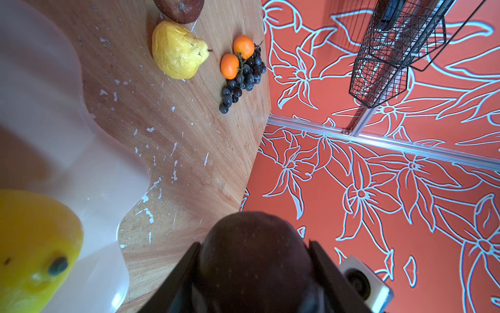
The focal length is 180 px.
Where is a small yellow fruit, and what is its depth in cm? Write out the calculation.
Position in the image: (179, 50)
Edges: (161, 69), (189, 31)
Apparent size = sqrt((189 - 161)^2 + (69 - 31)^2) = 47 px
Physical size ≈ 5.0 cm
Depth = focal length * physical size / apparent size = 180 * 5.0 / 47 = 19.1 cm
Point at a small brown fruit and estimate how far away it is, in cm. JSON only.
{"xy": [183, 11], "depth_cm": 18.8}
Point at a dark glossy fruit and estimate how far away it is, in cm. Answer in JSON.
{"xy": [223, 108], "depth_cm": 36.8}
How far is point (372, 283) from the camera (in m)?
0.146
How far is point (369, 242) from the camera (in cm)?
64.2
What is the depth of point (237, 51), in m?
0.363
